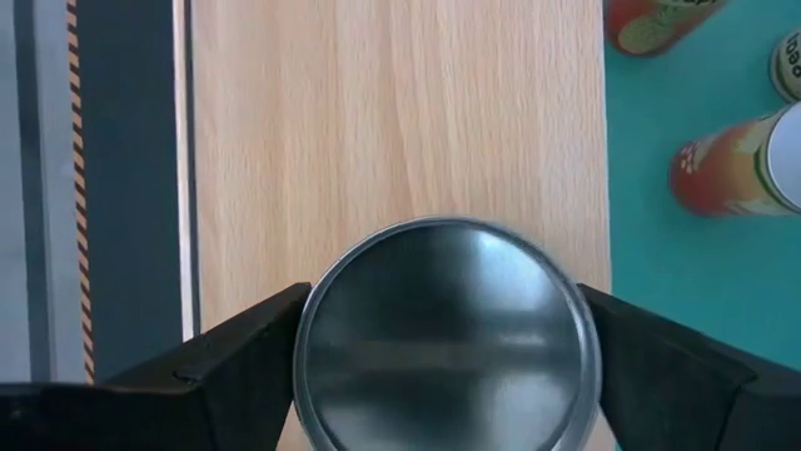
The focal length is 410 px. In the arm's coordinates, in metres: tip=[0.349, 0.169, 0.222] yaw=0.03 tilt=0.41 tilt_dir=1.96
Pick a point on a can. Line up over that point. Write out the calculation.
Can: at (447, 336)
Going straight down, the gripper lands at: (441, 300)
Error right in the image ≈ 0.003 m
Error up in the image ≈ -0.006 m
Image right, in the arm's axes = (cos(yaw), sin(yaw)) = (cos(0.03), sin(0.03)) = (1.000, 0.030)
Image up, in the arm's axes = (-sin(yaw), cos(yaw)) = (-0.030, 1.000)
Move = error right × image right + error up × image up = 0.003 × (1.000, 0.030) + (-0.006) × (-0.030, 1.000) = (0.003, -0.006) m
Target = tip + move = (0.349, 0.169) + (0.003, -0.006) = (0.352, 0.163) m
Length of the move = √(0.003² + (-0.006)²) = 0.007 m
Already lined up (within 0.02 m)? 0.007 < 0.02, so yes
